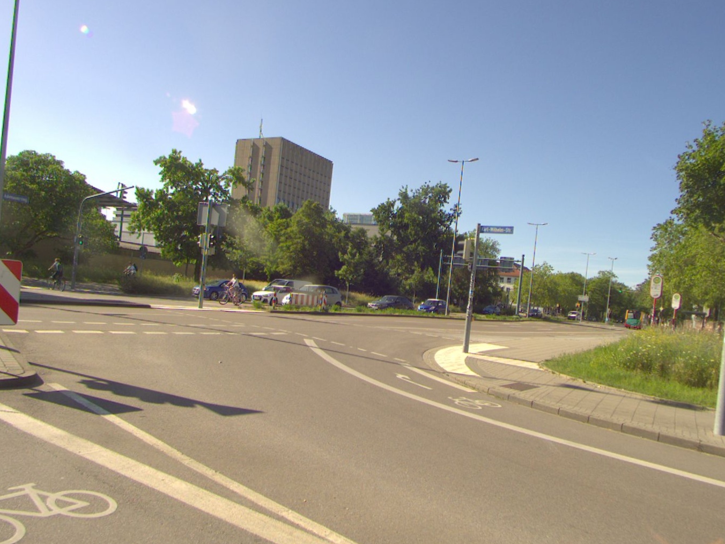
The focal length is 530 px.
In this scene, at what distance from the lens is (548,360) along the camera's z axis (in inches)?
569

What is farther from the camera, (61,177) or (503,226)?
(61,177)

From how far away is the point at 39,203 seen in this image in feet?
109

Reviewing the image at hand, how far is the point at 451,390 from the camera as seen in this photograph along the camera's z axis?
9.74m

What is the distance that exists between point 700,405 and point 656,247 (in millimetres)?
60820

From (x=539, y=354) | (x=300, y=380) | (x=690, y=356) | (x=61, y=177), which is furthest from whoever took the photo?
(x=61, y=177)

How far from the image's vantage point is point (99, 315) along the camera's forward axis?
1539 centimetres

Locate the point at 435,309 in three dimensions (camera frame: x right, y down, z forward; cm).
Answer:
(614, 306, 4456)

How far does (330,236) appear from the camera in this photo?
250ft

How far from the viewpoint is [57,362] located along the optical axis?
25.5 ft

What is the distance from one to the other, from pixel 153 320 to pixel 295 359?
649 centimetres

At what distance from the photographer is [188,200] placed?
46.5 m

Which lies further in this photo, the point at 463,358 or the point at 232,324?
the point at 232,324

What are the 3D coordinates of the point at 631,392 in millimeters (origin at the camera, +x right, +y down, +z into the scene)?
(5489, 2365, 10618)

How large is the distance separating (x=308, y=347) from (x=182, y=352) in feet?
11.3

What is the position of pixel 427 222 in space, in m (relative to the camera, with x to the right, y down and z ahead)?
(9.78, -7.08, 80.05)

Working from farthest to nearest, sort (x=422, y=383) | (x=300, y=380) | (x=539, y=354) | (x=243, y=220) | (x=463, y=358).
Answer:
(x=243, y=220) → (x=539, y=354) → (x=463, y=358) → (x=422, y=383) → (x=300, y=380)

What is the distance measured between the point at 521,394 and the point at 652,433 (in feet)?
7.88

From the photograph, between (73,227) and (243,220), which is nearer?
(73,227)

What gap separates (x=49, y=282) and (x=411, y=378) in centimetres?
3186

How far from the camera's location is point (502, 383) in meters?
10.8

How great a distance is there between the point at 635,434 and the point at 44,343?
9766mm

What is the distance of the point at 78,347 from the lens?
918cm
